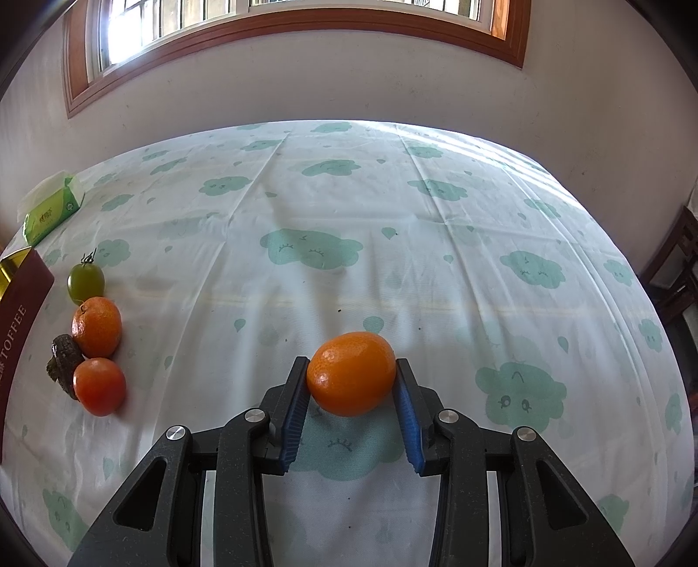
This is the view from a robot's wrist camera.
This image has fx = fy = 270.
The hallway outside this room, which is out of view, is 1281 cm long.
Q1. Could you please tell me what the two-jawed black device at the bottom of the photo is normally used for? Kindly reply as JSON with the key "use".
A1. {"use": "gripping and holding objects"}

Q2. Of the tablecloth near [392, 218] and the orange near [350, 372], which has the smaller depth?
A2. the orange

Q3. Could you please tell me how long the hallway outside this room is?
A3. It is 1281 cm long.

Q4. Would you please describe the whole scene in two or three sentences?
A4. A gripper is holding a round orange fruit over a table covered with a pale cloth printed with green clouds. On the left are a few more small fruits or vegetables, a dark shriveled item, a dark red box and a green packet. Behind the table is a plain wall with a bright window.

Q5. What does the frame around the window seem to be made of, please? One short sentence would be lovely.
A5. The brown outer frame seems to be made of wood.

Q6. Any idea how wide the orange near [350, 372] is?
A6. ~1.5in

